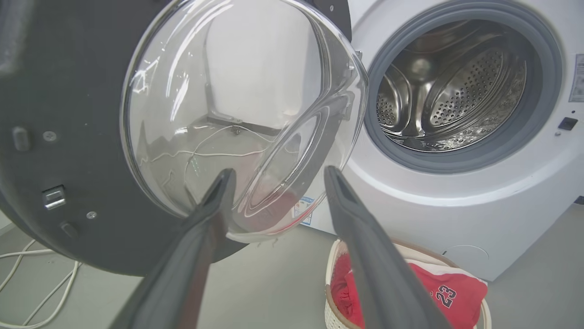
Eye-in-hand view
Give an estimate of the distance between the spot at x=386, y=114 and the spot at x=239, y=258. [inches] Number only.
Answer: 28.2
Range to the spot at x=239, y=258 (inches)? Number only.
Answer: 25.6
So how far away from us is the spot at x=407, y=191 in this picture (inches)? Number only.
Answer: 21.9
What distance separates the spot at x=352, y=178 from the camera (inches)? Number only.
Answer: 22.4
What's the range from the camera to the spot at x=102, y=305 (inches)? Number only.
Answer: 20.5
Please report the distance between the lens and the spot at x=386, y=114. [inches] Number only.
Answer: 33.4
